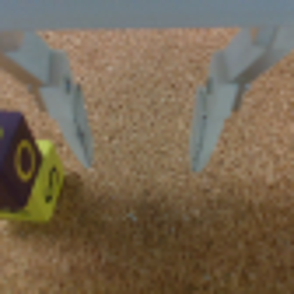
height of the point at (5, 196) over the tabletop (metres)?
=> roughly 0.046 m
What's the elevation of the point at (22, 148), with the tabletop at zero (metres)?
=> roughly 0.057 m
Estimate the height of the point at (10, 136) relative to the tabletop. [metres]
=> roughly 0.068 m
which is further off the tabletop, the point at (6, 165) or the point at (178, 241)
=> the point at (6, 165)
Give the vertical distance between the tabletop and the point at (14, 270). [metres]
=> roughly 0.000 m
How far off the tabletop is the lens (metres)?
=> roughly 0.196 m
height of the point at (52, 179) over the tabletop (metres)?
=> roughly 0.018 m
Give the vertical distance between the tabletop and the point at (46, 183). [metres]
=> roughly 0.023 m
